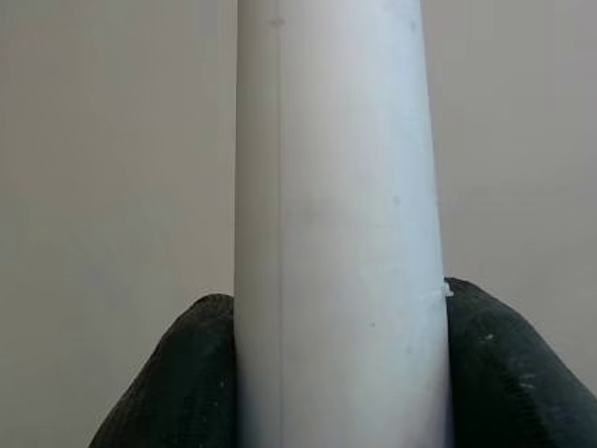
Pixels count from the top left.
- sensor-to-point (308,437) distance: 0.069 meters
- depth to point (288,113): 0.078 meters
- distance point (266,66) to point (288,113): 0.008 meters
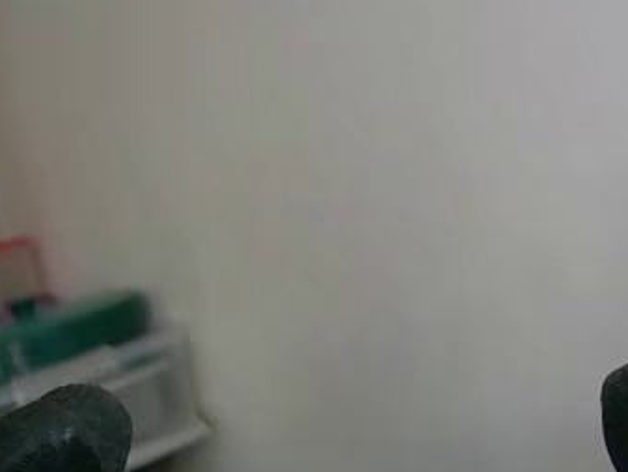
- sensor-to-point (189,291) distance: 0.916 meters
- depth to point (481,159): 0.598 meters
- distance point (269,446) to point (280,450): 0.018 meters
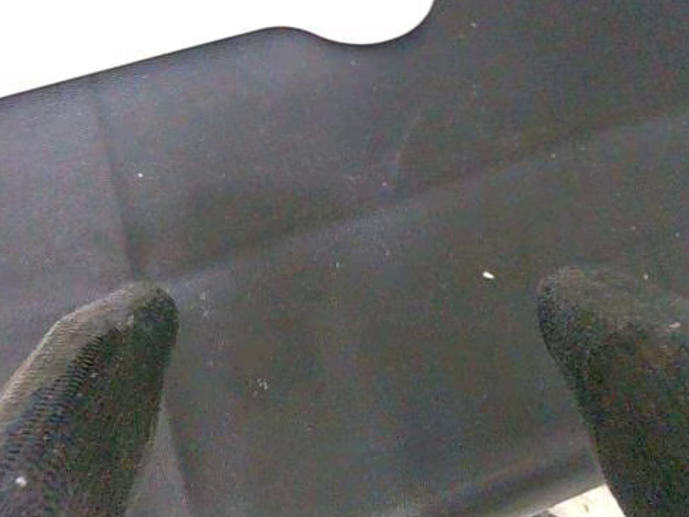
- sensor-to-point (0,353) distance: 0.182 meters
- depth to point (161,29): 0.205 meters
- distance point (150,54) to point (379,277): 0.123 meters
